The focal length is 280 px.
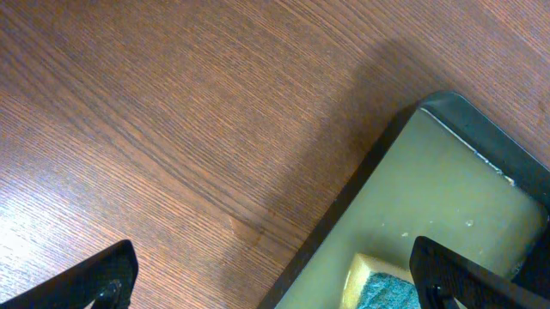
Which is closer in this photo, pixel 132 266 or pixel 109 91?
pixel 132 266

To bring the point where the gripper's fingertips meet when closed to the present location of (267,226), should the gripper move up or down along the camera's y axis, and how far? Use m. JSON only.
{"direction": "down", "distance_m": 0.025}

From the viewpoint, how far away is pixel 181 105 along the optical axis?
8.55 inches

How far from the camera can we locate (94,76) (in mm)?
209

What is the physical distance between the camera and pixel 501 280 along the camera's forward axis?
0.211ft

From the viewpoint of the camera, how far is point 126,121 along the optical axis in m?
0.213

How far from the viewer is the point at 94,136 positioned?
0.692ft

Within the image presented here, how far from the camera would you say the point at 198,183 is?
22.2cm

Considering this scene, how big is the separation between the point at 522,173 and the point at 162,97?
30.1 centimetres

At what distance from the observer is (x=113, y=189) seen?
21.5 cm

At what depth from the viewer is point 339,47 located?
229 mm

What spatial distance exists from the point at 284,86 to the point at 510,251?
10.00 inches

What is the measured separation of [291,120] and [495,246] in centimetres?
21.8

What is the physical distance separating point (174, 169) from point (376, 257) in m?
0.184

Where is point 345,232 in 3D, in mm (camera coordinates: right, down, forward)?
(58, 65, 234)

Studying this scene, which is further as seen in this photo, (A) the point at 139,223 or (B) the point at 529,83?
(B) the point at 529,83

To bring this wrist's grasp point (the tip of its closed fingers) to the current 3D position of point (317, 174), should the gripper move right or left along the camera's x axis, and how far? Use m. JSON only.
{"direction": "right", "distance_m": 0.035}

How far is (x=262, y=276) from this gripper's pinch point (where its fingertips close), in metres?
0.153

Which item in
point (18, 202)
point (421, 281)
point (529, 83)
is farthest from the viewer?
point (529, 83)

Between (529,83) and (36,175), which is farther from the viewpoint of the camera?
(529,83)

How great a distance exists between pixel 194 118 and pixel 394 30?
18.2cm

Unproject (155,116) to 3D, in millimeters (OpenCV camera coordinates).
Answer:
(-94, -30, 215)

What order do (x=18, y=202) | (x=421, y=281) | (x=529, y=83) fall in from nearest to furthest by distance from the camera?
1. (x=421, y=281)
2. (x=18, y=202)
3. (x=529, y=83)

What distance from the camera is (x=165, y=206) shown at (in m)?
0.220

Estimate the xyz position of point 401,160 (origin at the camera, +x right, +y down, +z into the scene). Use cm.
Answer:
(10.6, 0.5, 23.6)

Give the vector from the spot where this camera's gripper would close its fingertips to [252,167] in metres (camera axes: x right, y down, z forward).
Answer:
(-0.019, -0.023, 0.131)

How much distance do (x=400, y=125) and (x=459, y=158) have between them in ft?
0.269
